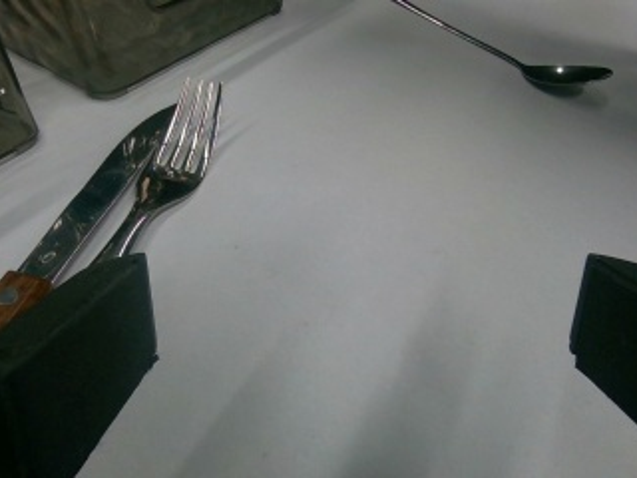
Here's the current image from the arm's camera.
i need the depth for the metal spoon located at column 538, row 70
In m, please. Just the number. -> 0.269
The wood-handled knife located at column 88, row 204 or the fork located at column 174, row 150: which one is nearer the camera? -> wood-handled knife
What depth does the camera see point column 231, row 128 at? In m, please. Just the number. -> 0.205
Is point column 492, row 166 in excess of 0.1 m from the lens? -> Yes.
Less than 0.5 m between the lens and point column 448, row 164? -> Yes.
